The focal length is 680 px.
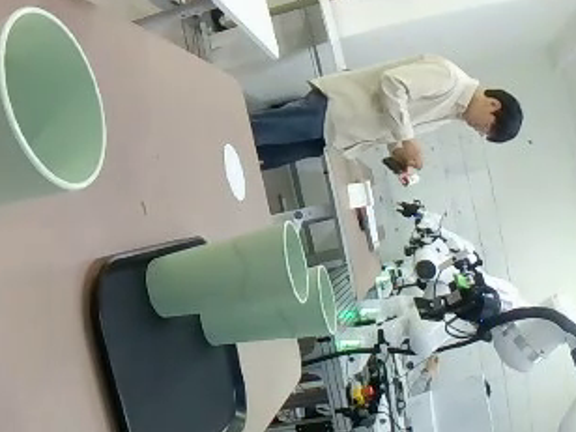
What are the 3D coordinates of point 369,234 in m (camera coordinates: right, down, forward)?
(0.373, 0.082, 3.106)

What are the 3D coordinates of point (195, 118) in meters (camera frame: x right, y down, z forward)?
(-0.134, -0.144, 0.985)

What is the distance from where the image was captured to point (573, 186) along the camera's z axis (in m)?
5.034

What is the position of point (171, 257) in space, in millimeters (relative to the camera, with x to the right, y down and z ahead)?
(-123, 42, 707)

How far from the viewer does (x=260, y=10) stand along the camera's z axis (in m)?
1.751

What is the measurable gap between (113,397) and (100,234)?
6.13 inches

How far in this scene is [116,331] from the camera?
2.014 feet

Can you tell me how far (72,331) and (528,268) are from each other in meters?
5.100

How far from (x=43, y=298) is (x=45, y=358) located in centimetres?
4.9

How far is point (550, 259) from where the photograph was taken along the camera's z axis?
5.136m

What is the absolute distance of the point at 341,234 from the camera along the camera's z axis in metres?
2.495

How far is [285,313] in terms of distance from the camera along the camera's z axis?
0.786 metres

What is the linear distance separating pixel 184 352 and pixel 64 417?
0.845 ft

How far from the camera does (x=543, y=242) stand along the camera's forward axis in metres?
5.143

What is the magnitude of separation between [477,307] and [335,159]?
1366mm

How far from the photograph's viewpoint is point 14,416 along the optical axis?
1.458 ft

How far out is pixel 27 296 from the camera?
497 mm

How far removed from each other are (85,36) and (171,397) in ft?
1.306
